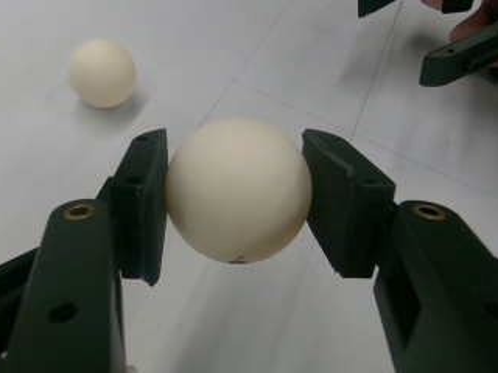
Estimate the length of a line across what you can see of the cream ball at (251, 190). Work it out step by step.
Real size ≈ 4.4 cm
Edge pixels: (167, 190), (312, 190)
Size in the image = 312 - 167 = 145 px
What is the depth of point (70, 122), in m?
0.209
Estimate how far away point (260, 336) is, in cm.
15.7
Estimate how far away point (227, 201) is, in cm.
9.1
